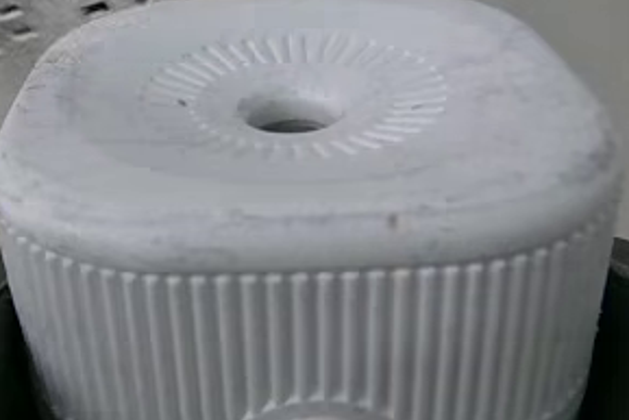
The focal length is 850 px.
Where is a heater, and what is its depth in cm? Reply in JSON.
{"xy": [299, 279], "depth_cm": 6.2}
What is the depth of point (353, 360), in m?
0.065
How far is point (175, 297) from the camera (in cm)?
6.4
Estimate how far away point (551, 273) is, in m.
0.065
